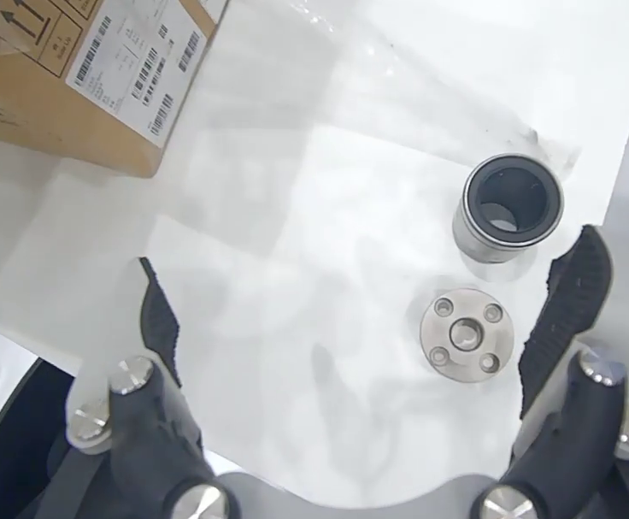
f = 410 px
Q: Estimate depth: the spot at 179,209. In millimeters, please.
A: 329 mm
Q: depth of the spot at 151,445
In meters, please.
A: 0.078 m
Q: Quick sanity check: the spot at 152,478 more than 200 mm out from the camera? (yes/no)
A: No
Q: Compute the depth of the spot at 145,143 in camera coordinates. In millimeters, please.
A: 314 mm
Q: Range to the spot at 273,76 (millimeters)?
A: 326 mm
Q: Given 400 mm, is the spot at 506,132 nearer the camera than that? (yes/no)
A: Yes
